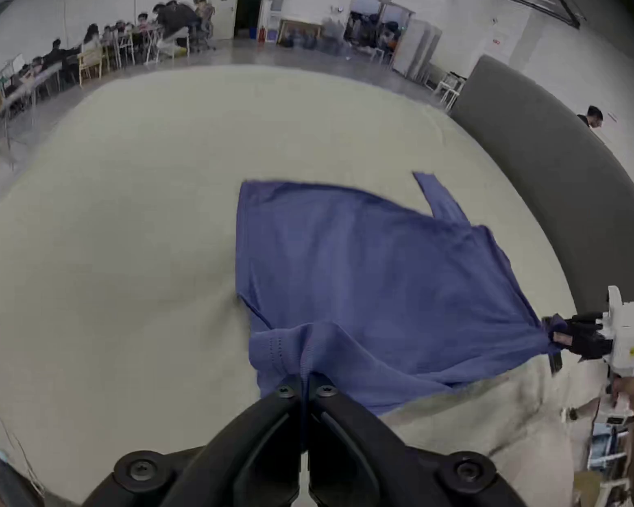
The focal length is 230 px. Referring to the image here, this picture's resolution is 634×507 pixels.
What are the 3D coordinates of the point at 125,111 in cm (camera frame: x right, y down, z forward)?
(-57.6, -46.6, 46.5)

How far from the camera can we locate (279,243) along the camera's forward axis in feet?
1.023

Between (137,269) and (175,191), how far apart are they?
0.147 metres

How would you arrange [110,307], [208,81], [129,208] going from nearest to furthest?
[110,307]
[129,208]
[208,81]

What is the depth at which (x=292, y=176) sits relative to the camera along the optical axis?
40.0cm

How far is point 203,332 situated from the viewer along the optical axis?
225 millimetres

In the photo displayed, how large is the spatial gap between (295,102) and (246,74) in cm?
37.7

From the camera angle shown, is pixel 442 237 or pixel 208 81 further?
pixel 208 81

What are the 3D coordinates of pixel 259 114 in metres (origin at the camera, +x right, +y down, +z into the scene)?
(-0.141, -0.364, 0.521)

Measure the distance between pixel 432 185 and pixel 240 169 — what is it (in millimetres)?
441

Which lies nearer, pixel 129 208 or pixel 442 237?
pixel 129 208

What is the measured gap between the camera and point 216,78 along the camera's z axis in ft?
2.204

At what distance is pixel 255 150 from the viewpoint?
1.386ft

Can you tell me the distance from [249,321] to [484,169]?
3.314ft

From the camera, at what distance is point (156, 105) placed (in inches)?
19.43

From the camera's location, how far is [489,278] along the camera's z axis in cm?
35.8

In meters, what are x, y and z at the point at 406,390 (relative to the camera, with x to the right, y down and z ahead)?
(0.096, 0.140, 0.201)

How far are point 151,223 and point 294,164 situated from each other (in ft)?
0.897

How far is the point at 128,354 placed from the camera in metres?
0.184

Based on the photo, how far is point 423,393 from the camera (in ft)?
0.732

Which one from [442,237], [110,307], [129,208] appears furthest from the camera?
[442,237]

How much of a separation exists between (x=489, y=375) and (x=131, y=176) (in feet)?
2.301

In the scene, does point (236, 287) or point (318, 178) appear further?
point (318, 178)
